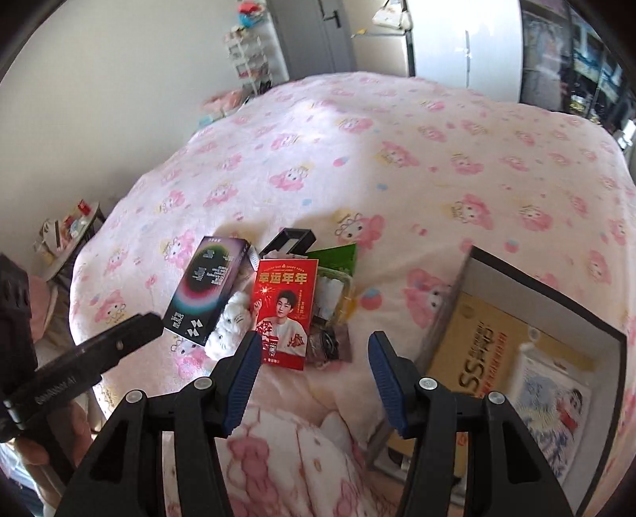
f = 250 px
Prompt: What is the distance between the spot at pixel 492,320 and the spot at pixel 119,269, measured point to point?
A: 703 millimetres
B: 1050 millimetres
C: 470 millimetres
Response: A

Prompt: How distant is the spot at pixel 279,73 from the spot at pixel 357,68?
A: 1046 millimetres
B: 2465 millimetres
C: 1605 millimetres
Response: A

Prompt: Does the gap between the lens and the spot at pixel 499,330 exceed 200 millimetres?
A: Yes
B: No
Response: A

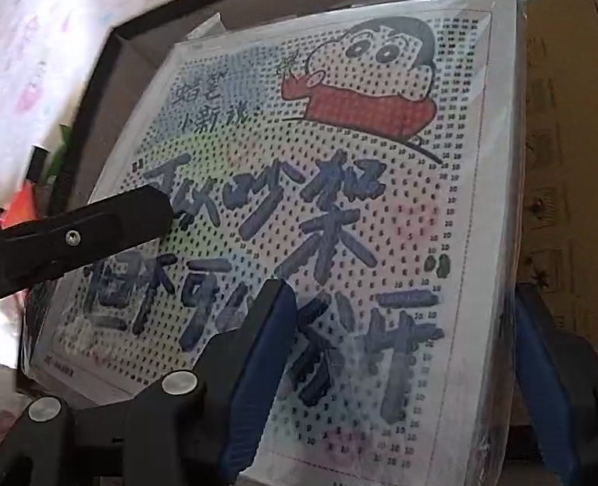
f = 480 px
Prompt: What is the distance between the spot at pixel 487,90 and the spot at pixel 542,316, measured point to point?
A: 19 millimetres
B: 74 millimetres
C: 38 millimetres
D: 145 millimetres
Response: B

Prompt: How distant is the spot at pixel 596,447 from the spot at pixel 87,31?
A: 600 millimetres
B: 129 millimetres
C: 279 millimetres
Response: A

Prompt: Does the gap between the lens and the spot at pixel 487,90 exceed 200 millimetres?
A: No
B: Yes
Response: A

